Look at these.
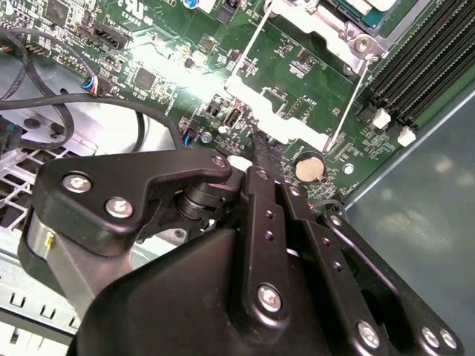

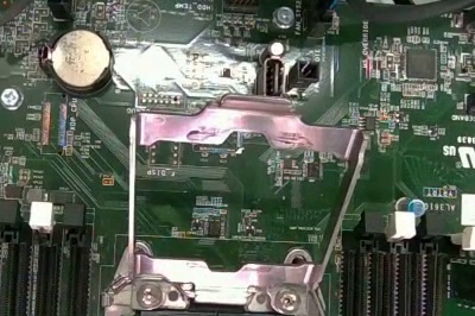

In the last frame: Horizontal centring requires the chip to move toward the left.
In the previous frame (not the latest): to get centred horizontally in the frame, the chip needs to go right.
